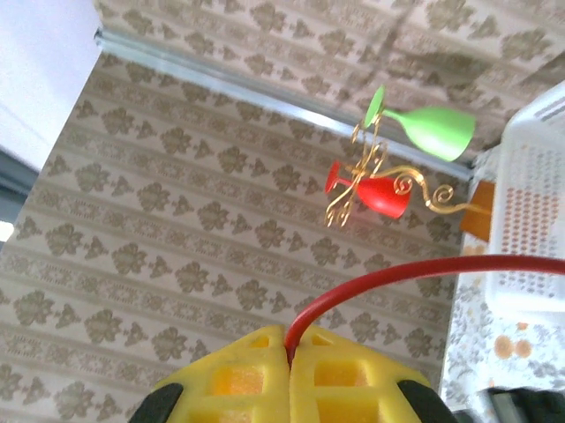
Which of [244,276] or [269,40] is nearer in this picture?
[269,40]

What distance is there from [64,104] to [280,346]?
245.8 cm

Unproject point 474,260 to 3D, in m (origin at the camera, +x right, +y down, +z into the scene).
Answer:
(0.047, 0.012, 0.085)

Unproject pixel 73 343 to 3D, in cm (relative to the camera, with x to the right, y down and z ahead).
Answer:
(-41.5, 25.9, 66.9)

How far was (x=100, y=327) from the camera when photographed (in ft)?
2.242

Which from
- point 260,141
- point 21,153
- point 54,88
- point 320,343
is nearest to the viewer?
point 320,343

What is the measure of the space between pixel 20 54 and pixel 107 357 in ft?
5.726

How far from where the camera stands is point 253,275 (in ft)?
2.502

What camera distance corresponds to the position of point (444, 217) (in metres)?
0.876

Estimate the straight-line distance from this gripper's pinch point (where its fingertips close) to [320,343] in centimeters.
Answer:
1.5

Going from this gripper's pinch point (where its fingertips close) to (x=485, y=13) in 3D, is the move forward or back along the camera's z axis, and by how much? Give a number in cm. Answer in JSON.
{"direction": "forward", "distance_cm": 41.2}

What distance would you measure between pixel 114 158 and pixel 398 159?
0.679 m

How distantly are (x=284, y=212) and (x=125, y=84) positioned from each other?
47.4 centimetres

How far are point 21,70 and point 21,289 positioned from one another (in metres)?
1.702

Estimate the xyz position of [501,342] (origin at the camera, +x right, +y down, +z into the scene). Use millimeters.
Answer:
(378, 229, 595)

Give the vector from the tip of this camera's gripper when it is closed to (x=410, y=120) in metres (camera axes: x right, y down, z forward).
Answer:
(0.216, -0.193, 0.500)

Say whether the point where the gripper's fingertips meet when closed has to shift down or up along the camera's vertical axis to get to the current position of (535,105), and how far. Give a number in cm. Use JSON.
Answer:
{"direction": "up", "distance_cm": 20.6}

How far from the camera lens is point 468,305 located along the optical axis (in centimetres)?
70.4

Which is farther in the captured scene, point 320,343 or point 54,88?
point 54,88

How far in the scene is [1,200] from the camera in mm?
2591

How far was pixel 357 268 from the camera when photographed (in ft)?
2.655

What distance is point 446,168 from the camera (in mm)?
890

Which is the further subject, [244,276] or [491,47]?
[244,276]

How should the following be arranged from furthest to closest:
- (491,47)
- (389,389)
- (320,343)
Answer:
(491,47) > (320,343) > (389,389)

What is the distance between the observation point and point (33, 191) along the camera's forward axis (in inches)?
27.80

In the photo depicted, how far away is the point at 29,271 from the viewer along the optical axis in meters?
0.676

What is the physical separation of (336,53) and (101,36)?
536mm
